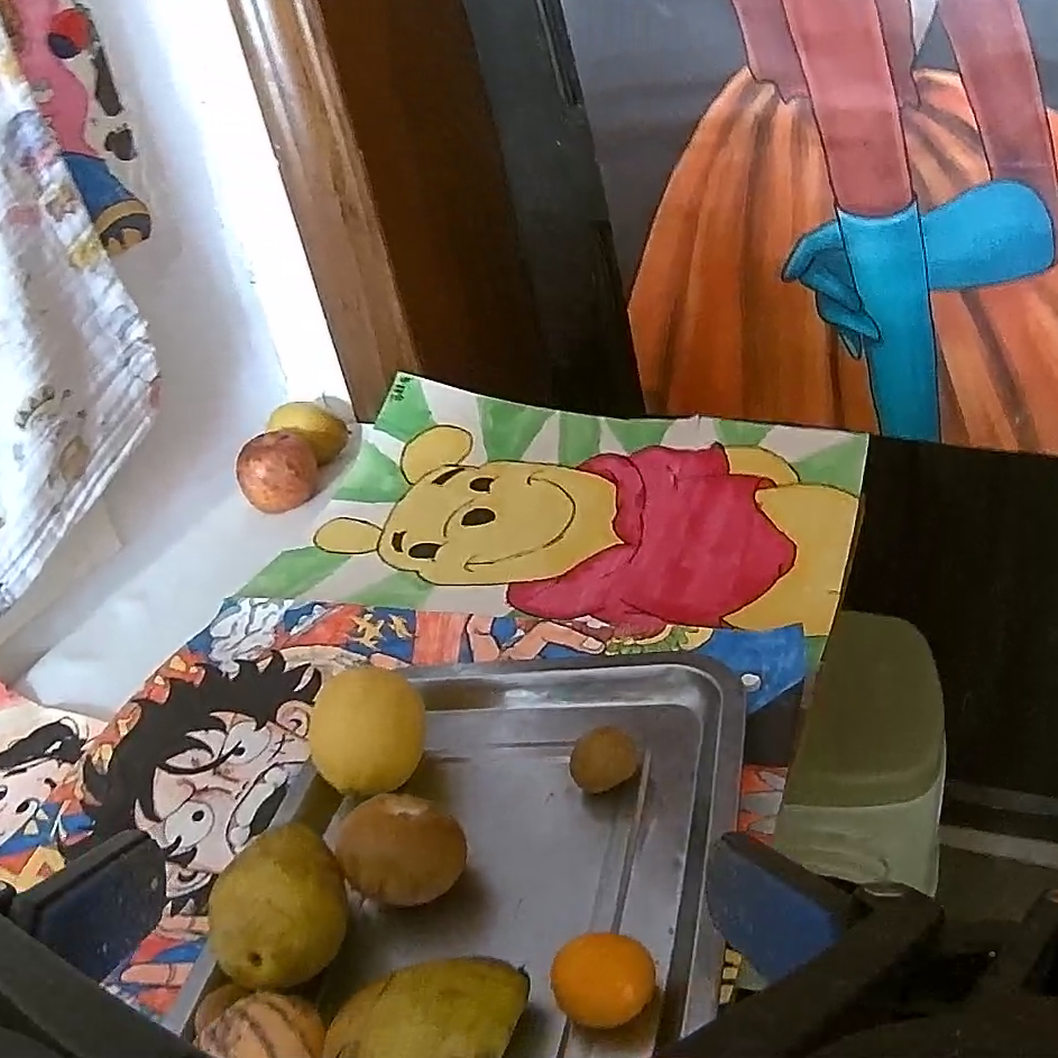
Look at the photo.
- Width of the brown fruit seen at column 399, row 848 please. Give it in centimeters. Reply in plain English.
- The width of the brown fruit seen at column 399, row 848 is 4.8 cm.
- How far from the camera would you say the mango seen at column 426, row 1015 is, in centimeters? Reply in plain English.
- From the viewpoint of this photo, the mango seen at column 426, row 1015 is 23.3 cm away.
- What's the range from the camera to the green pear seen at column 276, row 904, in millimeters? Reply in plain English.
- The green pear seen at column 276, row 904 has a depth from the camera of 284 mm.
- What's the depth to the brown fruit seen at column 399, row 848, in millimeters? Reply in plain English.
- The distance between the lens and the brown fruit seen at column 399, row 848 is 305 mm.
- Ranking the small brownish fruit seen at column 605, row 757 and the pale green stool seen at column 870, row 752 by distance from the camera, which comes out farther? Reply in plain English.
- Of the small brownish fruit seen at column 605, row 757 and the pale green stool seen at column 870, row 752, the one sitting further away is the pale green stool.
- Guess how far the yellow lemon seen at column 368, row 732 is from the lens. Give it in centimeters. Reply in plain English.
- The camera is separated from the yellow lemon seen at column 368, row 732 by 35.6 cm.
